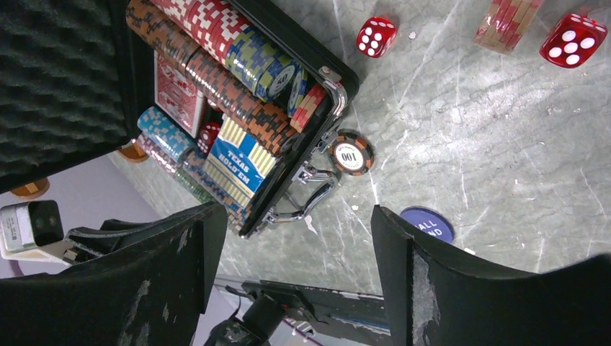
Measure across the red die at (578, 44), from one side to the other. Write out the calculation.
Actual span ≈ 1.8 cm
Edge pixels: (555, 28), (591, 53)
Span in pixels = √((591 - 555)² + (53 - 28)²) = 44 px
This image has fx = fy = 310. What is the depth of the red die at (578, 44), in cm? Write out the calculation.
Distance from the camera = focal length × actual span / span in pixels = 310 × 1.8 / 44 = 12.7 cm
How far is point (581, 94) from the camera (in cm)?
15.7
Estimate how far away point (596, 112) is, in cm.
15.8
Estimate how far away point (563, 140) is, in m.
0.17
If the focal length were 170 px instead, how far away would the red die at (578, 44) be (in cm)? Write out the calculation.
Distance from the camera = focal length × actual span / span in pixels = 170 × 1.8 / 44 = 7.0 cm
